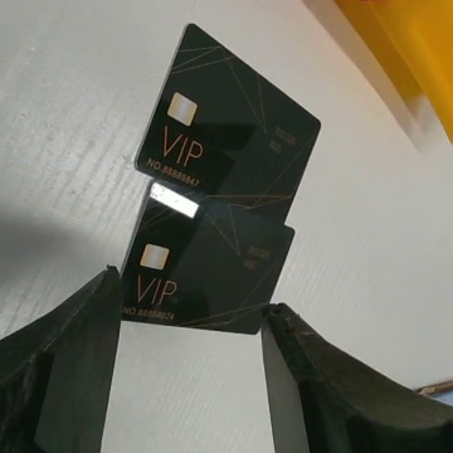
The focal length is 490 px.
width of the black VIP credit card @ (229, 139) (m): 0.053
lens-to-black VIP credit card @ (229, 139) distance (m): 0.191
